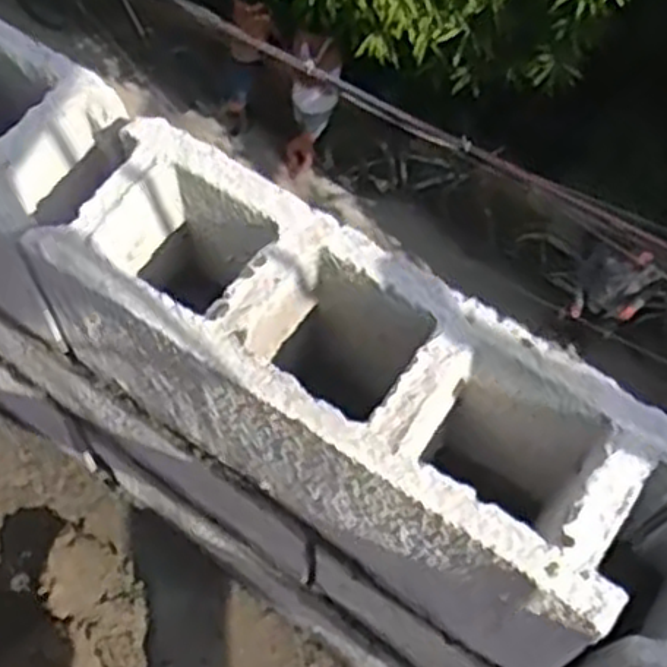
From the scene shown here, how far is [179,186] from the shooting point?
2.003 ft

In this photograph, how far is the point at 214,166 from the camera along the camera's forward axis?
0.59 metres

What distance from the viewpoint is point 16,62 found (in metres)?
0.63

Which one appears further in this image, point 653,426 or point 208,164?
point 208,164

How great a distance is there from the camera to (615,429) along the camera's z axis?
529 mm

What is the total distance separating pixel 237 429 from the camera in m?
0.61

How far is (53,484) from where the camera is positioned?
44.24 inches

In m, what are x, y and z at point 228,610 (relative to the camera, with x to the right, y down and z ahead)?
(-0.114, 0.302, 1.058)

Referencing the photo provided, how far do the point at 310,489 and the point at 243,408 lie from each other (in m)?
0.07

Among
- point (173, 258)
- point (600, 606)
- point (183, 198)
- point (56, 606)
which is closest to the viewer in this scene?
point (600, 606)

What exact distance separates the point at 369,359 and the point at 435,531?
18.9cm

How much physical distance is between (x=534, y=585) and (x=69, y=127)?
1.296 feet

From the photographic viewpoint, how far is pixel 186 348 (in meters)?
0.55

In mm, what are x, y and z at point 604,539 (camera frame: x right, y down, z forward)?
(136, 104, 506)

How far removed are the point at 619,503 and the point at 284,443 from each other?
0.19 m

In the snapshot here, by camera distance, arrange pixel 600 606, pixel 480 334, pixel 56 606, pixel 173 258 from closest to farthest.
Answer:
pixel 600 606 < pixel 480 334 < pixel 173 258 < pixel 56 606

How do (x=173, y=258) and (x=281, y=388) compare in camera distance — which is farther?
(x=173, y=258)

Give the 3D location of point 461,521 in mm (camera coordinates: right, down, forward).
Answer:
(65, 96, 504)

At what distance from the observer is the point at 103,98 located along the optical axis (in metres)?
0.61

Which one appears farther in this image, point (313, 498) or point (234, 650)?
point (234, 650)

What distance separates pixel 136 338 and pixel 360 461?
0.17 m

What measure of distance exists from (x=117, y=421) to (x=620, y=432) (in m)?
0.44

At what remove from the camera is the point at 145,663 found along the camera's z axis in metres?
1.03
